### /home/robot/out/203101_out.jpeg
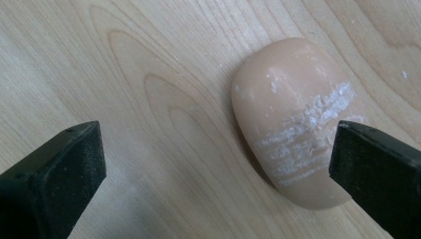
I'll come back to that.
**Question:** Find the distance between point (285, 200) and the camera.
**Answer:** Roughly 14.3cm from the viewpoint.

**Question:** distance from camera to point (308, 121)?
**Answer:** Approximately 11.2cm.

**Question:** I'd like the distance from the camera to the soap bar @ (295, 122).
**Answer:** Looks like 11.3cm.

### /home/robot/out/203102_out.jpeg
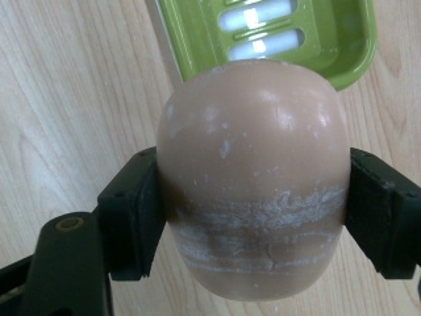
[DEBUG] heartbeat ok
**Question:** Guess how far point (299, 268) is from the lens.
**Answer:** Somewhere near 7.2cm.

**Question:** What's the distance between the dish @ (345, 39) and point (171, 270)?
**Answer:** I get 16.6cm.

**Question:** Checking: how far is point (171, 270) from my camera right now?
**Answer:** The depth is 18.5cm.

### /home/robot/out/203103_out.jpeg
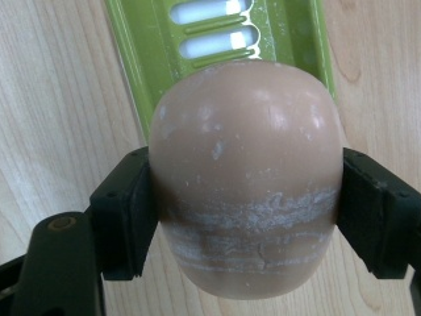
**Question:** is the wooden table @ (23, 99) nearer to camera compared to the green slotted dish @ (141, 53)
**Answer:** No.

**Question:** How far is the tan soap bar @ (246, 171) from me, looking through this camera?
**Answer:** 6.5cm, roughly.

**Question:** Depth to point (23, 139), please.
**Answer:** Depth: 16.0cm.

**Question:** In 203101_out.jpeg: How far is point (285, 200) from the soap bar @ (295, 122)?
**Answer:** Around 5.5cm, point to point.

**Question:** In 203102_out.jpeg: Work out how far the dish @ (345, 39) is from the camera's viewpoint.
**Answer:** 13.4cm or so.

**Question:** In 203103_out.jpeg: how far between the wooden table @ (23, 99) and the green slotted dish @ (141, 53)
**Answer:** About 7.3cm.

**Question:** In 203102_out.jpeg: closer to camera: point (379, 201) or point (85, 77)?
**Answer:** Point (379, 201), it seems.

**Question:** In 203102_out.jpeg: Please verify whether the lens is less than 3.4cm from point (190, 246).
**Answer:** No.

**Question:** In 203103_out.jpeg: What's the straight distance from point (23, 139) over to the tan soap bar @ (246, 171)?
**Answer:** Approximately 14.6cm.

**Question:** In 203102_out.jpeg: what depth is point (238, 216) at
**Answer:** Somewhere near 6.8cm.

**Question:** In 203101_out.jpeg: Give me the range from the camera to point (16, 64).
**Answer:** Looks like 12.6cm.

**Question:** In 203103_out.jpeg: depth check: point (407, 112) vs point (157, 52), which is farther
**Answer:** It would be point (407, 112).

